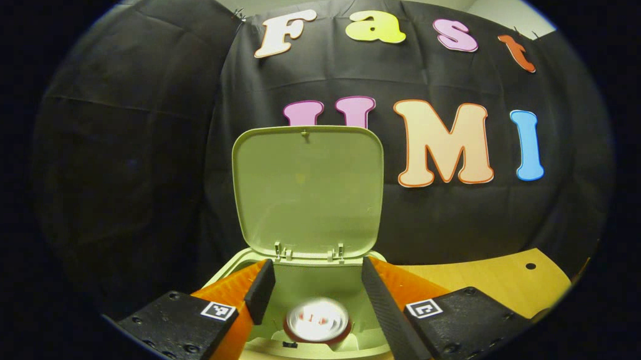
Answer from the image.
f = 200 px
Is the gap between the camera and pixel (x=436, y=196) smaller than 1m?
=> Yes
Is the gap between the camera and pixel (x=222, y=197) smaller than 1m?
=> Yes
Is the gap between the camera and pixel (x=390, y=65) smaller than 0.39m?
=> No
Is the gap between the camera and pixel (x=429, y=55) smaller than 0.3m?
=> No
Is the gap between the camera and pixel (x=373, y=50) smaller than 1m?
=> Yes
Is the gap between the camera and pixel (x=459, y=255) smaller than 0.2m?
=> No
